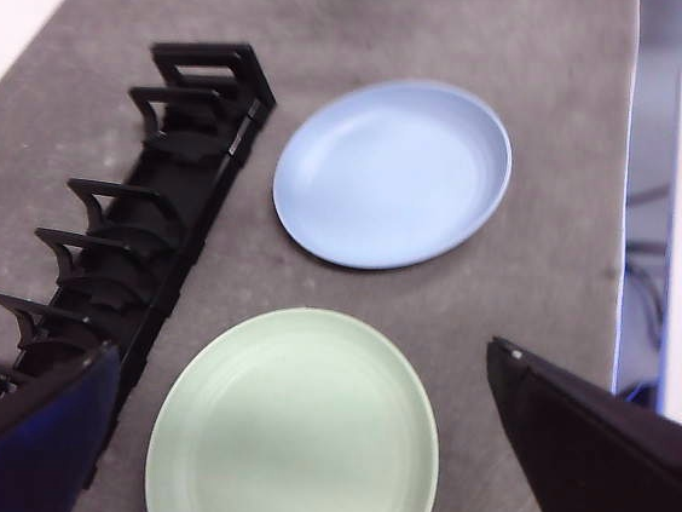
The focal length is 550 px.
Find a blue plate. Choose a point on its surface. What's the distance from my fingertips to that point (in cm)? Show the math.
Where the fingertips would meet: pixel (303, 358), depth: about 13.3 cm
Blue plate: pixel (396, 171), depth: about 48.7 cm
Ahead = object depth - fingertip depth = 48.7 - 13.3 = 35.4 cm
Right of the fingertips: about 8.2 cm
Down from the fingertips: about -9.5 cm
Total distance = sqrt(ahead^2 + right^2 + down^2) = sqrt(35.4^2 + 8.2^2 + (-9.5)^2) = 37.6 cm
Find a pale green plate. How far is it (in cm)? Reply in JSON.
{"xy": [296, 429], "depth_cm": 39.1}
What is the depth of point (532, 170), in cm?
45.0
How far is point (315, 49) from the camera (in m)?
0.613
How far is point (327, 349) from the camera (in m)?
0.408
